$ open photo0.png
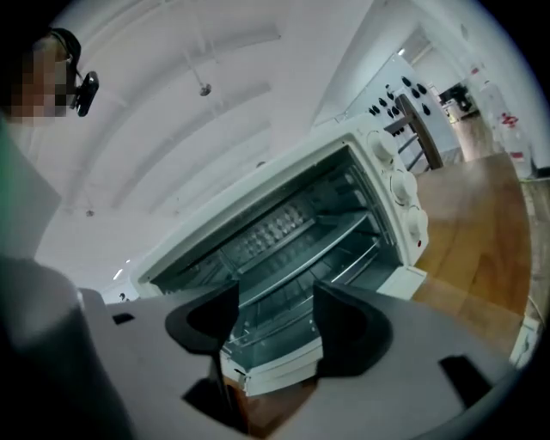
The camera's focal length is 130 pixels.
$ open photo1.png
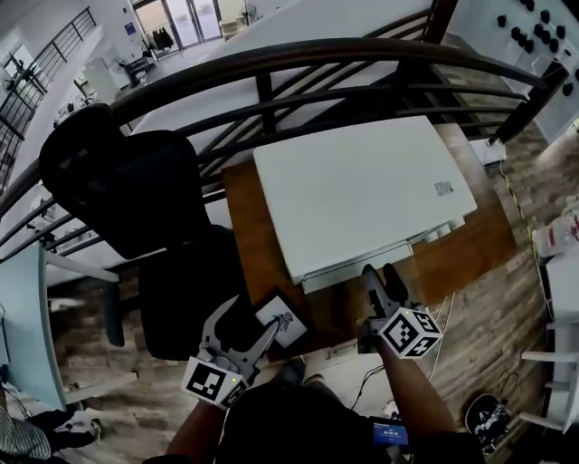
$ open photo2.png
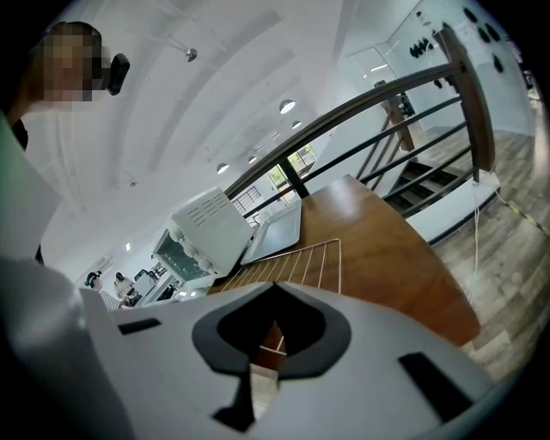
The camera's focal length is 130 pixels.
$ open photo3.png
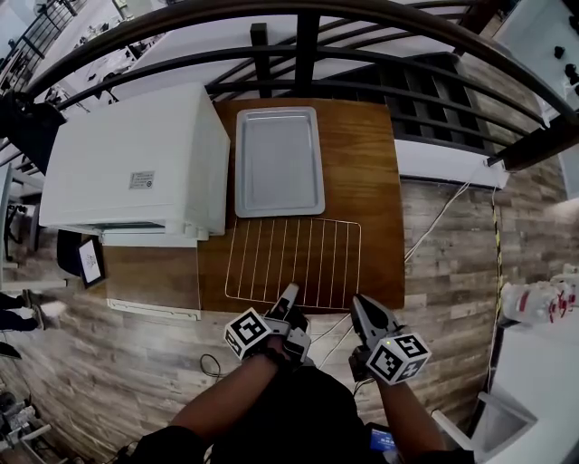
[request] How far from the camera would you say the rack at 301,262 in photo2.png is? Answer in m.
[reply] 0.253
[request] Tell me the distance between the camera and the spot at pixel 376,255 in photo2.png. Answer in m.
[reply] 0.157
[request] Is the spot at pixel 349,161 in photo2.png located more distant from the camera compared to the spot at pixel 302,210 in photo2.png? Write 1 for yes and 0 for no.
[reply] 1
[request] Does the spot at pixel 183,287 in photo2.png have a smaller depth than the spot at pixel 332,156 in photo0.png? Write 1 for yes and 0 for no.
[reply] 0
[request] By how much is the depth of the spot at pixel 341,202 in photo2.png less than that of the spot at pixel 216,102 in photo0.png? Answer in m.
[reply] 1.838
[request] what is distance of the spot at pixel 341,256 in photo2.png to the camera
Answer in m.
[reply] 0.201
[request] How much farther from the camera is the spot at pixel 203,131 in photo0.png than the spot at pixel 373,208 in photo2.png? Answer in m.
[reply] 2.506
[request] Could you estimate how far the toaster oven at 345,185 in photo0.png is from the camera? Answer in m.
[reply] 0.207
